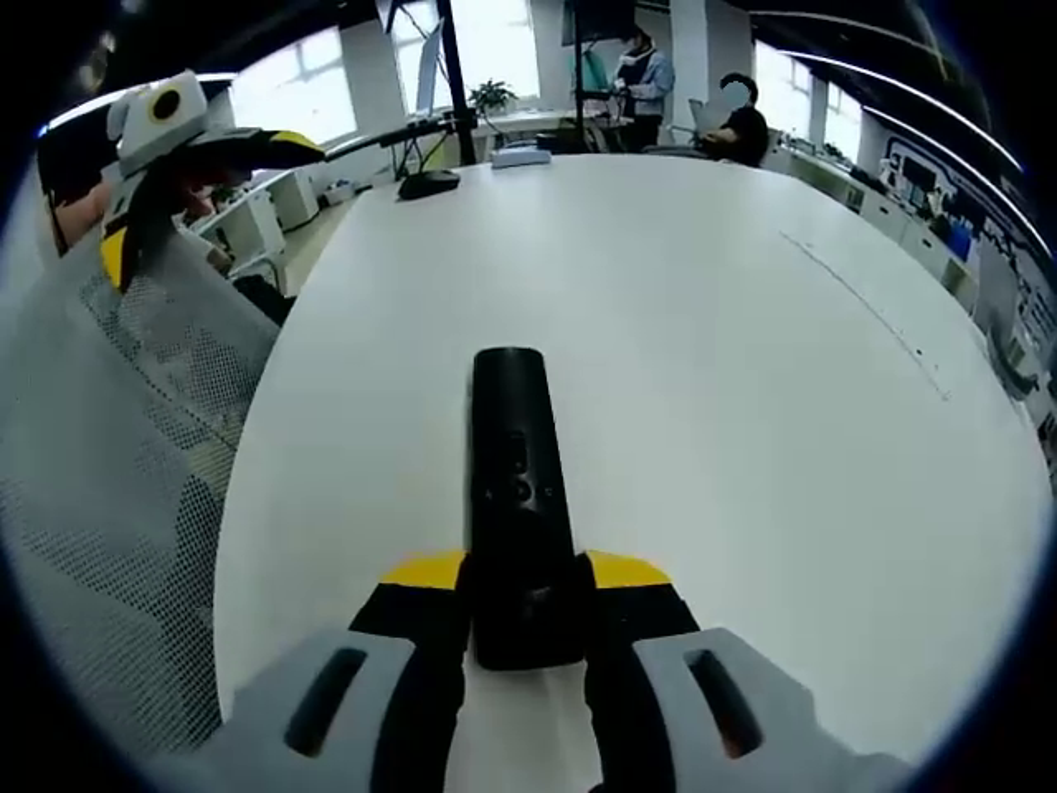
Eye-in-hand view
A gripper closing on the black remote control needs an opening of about 35 millimetres.
